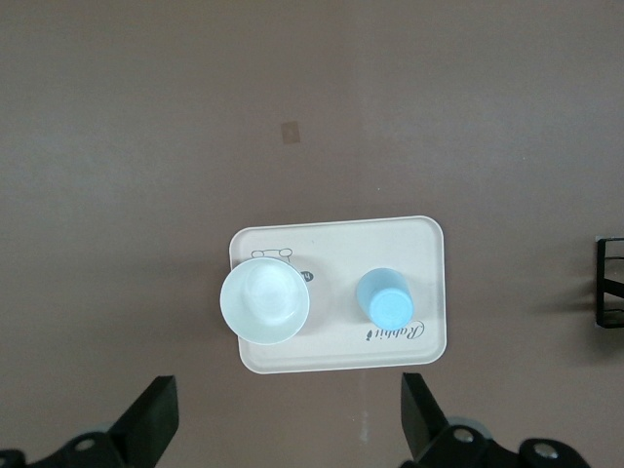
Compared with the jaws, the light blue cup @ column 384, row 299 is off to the right.
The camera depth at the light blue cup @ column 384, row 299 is 46.5 cm.
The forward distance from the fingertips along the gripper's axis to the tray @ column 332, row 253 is 38.5 cm.
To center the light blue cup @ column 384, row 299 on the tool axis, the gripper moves 9.5 cm right and 4.0 cm down.
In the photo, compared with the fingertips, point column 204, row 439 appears lower.
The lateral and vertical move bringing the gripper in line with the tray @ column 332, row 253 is 3.5 cm right and 0.6 cm up.
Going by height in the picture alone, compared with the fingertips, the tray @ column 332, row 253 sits higher.
